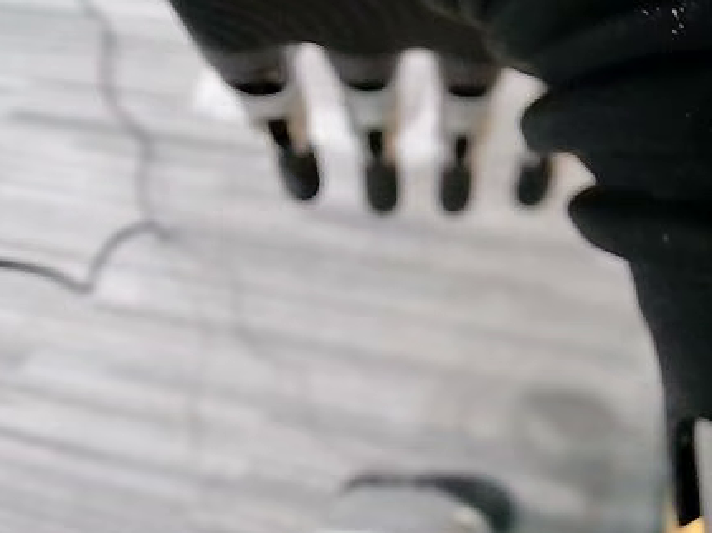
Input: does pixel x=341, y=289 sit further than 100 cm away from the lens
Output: Nope.
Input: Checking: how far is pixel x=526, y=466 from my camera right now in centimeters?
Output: 51.4 cm.
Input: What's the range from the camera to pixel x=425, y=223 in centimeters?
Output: 65.4 cm.
